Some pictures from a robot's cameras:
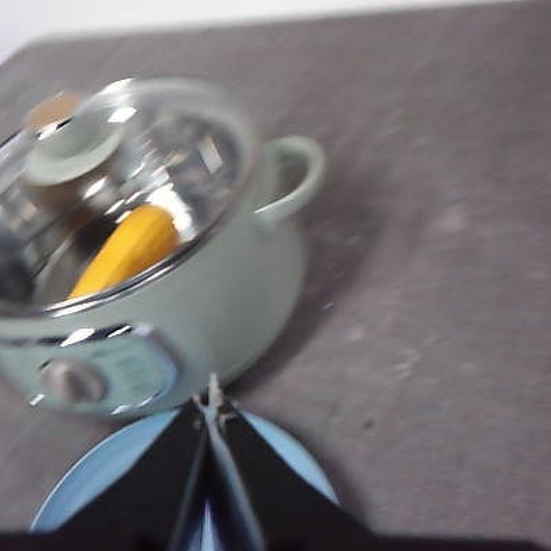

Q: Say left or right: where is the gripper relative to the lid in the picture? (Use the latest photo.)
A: right
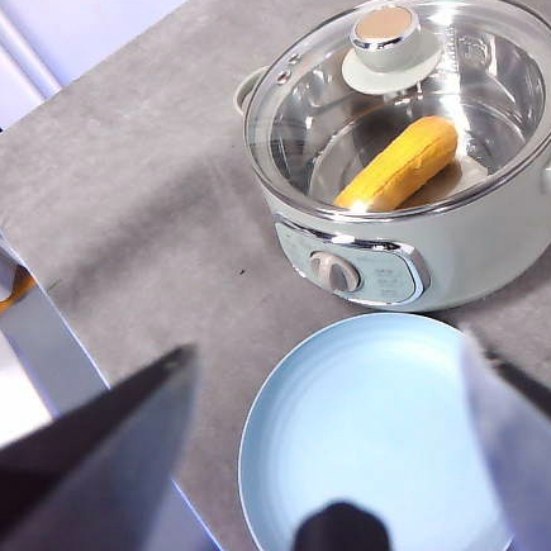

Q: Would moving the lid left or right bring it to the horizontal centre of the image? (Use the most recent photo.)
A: left
